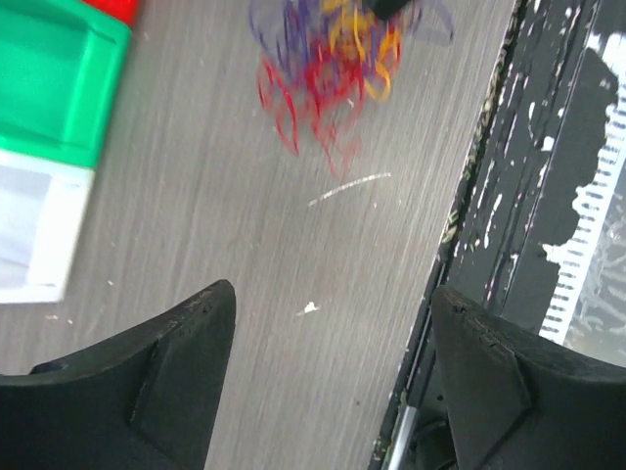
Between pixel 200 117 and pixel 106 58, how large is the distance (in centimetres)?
8.3

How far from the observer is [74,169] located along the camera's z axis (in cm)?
35.6

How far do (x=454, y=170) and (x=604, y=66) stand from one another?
159 millimetres

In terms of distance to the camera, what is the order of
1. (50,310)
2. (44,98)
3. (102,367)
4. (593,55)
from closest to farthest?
(102,367) → (593,55) → (44,98) → (50,310)

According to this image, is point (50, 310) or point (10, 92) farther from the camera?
point (50, 310)

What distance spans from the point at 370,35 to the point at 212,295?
317 mm

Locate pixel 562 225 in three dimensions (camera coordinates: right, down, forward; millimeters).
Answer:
(231, -9, 376)

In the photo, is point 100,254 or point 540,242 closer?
point 540,242

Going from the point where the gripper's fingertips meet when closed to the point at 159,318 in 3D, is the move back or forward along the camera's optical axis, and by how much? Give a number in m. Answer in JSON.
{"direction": "back", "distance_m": 0.039}

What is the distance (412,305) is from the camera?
1.299 feet

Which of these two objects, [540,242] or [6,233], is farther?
[6,233]

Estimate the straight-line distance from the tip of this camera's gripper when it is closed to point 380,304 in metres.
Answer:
0.259

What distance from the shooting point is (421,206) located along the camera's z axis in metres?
0.384

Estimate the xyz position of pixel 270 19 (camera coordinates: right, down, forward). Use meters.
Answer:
(-0.037, -0.188, 0.371)

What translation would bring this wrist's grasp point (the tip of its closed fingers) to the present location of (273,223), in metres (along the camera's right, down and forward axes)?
(-0.042, -0.029, 0.244)

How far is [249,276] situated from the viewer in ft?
1.312

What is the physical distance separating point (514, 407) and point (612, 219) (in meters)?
0.386

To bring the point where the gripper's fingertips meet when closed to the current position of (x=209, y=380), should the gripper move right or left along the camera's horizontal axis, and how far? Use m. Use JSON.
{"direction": "left", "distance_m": 0.035}

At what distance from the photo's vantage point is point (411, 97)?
373mm

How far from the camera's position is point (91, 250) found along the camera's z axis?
15.93 inches

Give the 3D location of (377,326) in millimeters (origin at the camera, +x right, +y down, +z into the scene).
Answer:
(62, 87, 400)

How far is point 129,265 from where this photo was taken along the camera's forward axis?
404mm

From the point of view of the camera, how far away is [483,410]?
0.091 m

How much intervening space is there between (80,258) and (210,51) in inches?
8.87

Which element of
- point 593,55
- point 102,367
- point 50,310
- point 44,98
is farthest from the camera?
point 50,310

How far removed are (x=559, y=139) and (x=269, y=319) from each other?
314 mm

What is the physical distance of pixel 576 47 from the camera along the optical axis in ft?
1.177
